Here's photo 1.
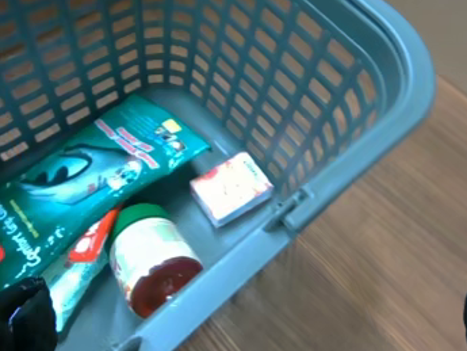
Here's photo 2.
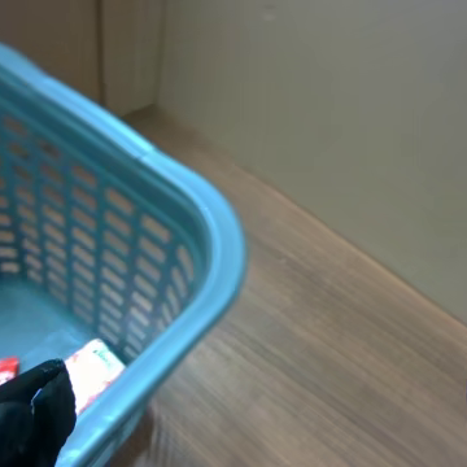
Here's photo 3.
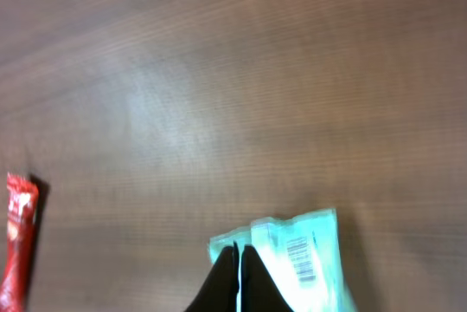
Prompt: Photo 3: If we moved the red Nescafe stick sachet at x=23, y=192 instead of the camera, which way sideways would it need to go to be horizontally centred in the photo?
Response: right

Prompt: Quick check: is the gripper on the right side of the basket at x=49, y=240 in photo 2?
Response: yes

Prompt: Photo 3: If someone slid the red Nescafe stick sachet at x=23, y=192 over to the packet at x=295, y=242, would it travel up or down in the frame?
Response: down

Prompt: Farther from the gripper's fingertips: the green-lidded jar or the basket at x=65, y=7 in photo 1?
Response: basket

